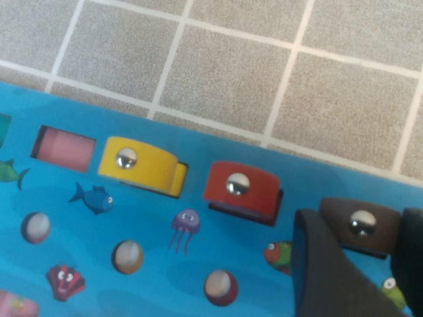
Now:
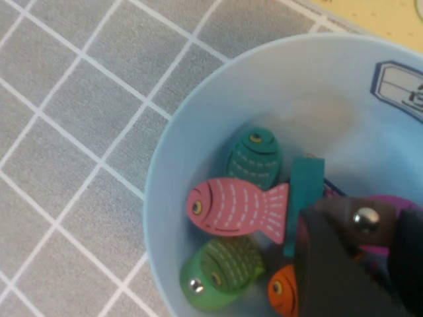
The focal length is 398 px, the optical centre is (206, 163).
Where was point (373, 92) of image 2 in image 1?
out of view
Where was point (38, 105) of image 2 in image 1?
out of view
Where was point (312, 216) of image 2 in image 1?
on the gripper
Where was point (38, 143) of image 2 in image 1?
out of view
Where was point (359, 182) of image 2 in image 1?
out of view
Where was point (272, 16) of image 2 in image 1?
out of view
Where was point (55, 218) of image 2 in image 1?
out of view
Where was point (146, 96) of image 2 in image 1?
out of view
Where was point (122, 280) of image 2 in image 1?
out of view
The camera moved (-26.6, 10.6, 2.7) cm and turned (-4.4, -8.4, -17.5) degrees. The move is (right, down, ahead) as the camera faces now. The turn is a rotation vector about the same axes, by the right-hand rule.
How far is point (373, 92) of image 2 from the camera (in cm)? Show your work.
Match in image 1: out of view, so can't triangulate
Depth by eye ≈ 15.5 cm
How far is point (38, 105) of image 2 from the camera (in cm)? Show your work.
Match in image 1: out of view, so can't triangulate
Depth by eye ≈ 21.9 cm
